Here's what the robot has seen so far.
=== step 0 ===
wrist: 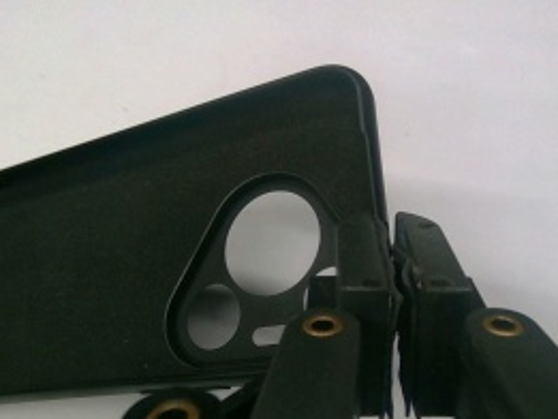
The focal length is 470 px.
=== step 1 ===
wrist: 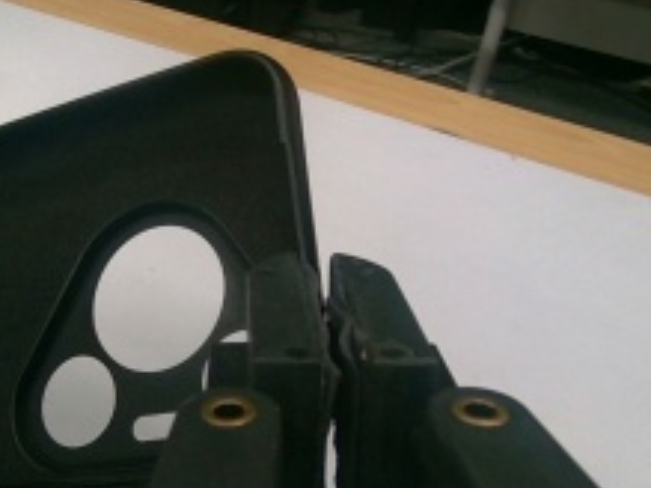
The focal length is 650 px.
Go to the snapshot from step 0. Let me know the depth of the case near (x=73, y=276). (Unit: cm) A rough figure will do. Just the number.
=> 12
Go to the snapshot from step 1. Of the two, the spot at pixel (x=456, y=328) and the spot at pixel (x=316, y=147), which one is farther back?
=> spot at pixel (x=316, y=147)
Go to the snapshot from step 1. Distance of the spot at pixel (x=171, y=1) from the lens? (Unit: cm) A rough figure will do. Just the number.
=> 157
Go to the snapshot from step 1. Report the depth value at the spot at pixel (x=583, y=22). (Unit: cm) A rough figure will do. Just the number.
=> 159
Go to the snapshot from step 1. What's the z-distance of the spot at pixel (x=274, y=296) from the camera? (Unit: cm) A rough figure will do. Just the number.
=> 8
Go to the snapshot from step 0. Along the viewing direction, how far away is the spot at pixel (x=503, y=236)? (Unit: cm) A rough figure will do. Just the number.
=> 16
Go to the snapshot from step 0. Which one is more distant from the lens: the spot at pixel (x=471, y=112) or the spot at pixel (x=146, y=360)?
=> spot at pixel (x=471, y=112)
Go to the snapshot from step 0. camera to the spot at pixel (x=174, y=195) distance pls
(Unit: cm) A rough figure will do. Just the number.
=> 11
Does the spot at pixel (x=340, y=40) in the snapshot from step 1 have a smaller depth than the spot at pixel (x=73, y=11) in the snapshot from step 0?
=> No
